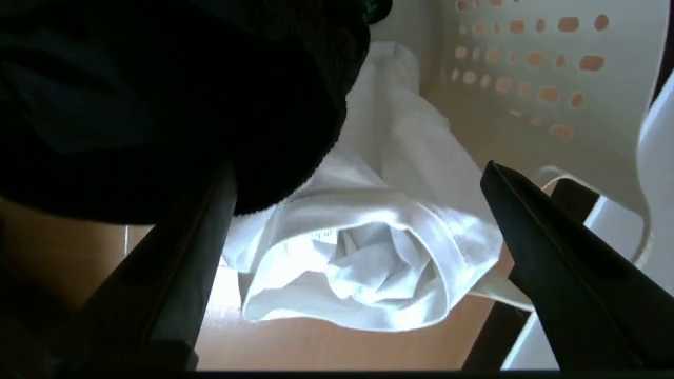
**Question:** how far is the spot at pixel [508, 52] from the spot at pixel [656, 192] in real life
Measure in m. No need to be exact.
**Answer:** 0.41 m or so.

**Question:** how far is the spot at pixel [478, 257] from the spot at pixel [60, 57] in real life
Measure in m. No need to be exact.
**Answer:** 0.30 m or so.

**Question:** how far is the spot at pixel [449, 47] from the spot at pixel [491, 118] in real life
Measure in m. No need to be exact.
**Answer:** 0.16 m or so.

